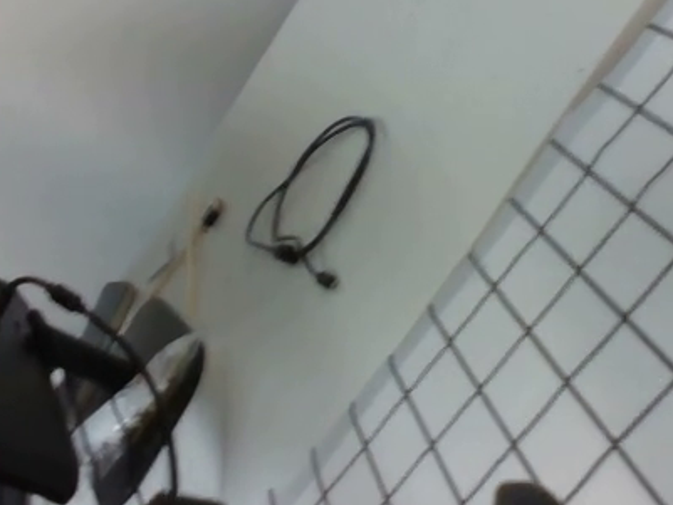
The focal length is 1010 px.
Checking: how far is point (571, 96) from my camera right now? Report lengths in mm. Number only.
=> 586
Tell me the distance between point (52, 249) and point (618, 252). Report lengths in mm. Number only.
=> 974
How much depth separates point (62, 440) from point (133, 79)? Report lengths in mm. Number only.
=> 506
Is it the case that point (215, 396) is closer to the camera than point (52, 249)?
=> yep
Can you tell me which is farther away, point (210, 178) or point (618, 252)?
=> point (210, 178)
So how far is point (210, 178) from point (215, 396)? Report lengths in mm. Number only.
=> 345
